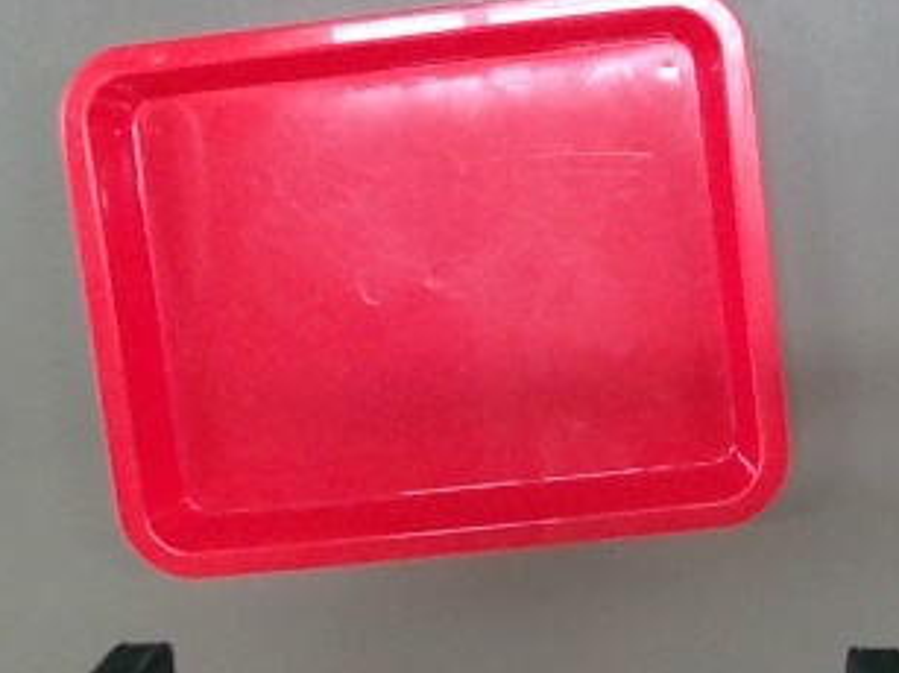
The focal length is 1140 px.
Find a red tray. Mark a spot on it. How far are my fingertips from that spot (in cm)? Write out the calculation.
Where the fingertips would meet: at (514, 672), depth ~ 16.4 cm
Red tray: at (431, 267), depth ~ 57.2 cm
Ahead = object depth - fingertip depth = 57.2 - 16.4 = 40.8 cm
Right of the fingertips ~ -6.7 cm
Down from the fingertips ~ -5.0 cm
Distance = sqrt(ahead**2 + right**2 + down**2) = sqrt(40.8**2 + (-6.7)**2 + (-5.0)**2) = 41.6 cm
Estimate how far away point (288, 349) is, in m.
0.578
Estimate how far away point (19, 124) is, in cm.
57.5
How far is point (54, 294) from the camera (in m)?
0.581
